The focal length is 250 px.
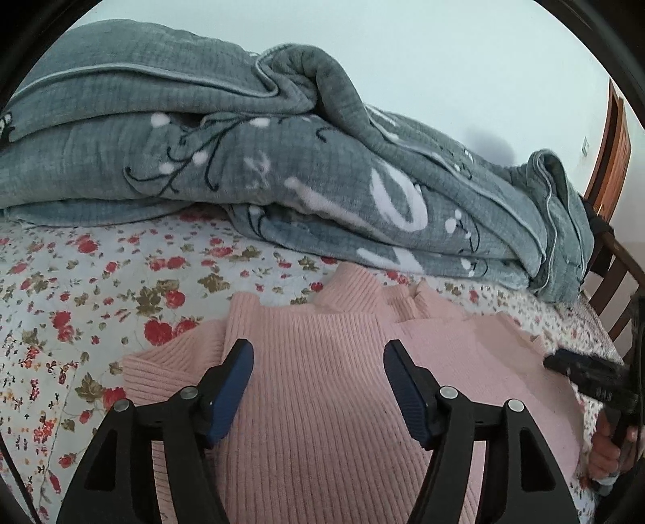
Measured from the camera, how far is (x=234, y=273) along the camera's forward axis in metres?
0.211

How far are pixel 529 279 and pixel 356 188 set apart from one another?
0.496 metres

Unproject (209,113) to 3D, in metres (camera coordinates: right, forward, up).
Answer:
(-0.107, 0.184, 0.162)

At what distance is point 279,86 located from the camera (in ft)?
0.703

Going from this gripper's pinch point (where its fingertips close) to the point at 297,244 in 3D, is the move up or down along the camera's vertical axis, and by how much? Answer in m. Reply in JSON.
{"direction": "up", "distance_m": 0.072}

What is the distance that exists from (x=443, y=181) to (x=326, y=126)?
0.535 feet

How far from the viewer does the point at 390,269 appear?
0.286 m

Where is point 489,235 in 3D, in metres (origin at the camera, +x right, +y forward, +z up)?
(0.264, 0.313, 0.069)

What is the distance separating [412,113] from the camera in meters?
0.488

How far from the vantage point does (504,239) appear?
1.042ft

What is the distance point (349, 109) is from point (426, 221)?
16.0cm

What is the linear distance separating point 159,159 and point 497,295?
49.8 cm

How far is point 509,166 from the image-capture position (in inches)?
23.69

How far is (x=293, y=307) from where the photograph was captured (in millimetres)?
184

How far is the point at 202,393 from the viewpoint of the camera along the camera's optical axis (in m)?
0.074

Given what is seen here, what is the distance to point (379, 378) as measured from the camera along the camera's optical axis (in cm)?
14.1

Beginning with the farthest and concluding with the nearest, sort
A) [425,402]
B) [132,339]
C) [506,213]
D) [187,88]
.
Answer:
1. [506,213]
2. [187,88]
3. [132,339]
4. [425,402]

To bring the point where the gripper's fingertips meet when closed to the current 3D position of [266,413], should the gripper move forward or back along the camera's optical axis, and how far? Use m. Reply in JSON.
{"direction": "back", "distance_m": 0.023}

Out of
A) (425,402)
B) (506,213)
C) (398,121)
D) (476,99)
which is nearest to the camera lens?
(425,402)

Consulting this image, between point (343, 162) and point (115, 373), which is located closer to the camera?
point (115, 373)

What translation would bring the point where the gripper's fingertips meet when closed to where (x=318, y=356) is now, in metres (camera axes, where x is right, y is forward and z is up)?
(0.000, 0.016, -0.012)

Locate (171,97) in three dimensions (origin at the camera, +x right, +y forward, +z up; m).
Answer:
(-0.137, 0.152, 0.170)

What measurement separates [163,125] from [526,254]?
569 mm

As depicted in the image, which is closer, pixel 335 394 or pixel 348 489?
pixel 348 489

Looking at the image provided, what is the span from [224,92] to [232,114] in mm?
31

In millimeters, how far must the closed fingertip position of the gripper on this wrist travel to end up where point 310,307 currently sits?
62
